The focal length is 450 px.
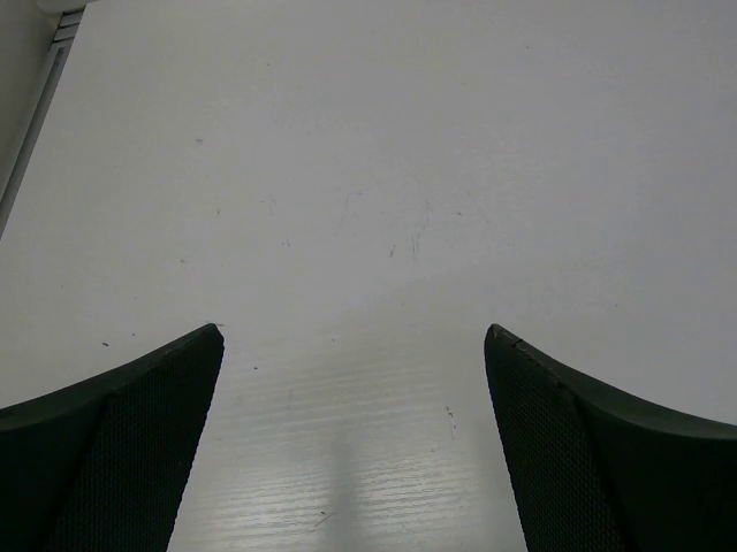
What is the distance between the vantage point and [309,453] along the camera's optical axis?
22.5 centimetres

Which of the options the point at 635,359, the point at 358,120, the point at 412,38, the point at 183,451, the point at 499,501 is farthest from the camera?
the point at 412,38

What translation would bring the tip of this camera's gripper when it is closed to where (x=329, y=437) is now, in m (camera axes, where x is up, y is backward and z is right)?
(-0.063, -0.078, -0.013)

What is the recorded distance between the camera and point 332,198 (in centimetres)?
30.7

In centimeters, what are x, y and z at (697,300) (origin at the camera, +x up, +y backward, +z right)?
(-1.1, -23.3, 17.1)

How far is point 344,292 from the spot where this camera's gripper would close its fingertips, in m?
0.119

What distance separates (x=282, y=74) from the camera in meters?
0.387

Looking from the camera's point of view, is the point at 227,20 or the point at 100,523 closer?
the point at 100,523

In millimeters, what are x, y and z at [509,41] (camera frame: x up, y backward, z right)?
(193, -363, 114)

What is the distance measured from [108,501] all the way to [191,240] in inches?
9.60

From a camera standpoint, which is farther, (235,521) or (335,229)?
(335,229)

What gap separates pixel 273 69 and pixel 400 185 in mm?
182

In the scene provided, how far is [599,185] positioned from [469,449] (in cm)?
18.1

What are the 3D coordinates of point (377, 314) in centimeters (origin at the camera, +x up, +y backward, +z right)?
(-1.9, -25.8, 0.5)

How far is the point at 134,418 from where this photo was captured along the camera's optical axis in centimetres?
9.3

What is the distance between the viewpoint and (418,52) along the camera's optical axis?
0.374m

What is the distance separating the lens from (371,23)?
0.405 m

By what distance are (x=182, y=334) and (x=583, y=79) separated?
1.077 ft

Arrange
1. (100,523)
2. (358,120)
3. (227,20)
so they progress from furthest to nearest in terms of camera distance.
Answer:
(227,20), (358,120), (100,523)

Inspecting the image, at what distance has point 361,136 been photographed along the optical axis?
333 millimetres

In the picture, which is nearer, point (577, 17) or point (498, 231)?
point (498, 231)

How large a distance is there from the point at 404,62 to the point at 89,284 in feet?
0.956

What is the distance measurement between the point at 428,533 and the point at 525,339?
0.346ft

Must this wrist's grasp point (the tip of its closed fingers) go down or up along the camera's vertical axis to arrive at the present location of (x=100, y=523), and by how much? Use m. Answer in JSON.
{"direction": "down", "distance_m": 0.028}

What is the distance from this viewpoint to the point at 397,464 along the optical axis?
216 mm

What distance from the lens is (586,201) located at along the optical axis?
27.4 centimetres

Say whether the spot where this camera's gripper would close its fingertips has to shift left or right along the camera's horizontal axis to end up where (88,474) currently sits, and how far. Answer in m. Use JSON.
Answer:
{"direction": "left", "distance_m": 0.043}
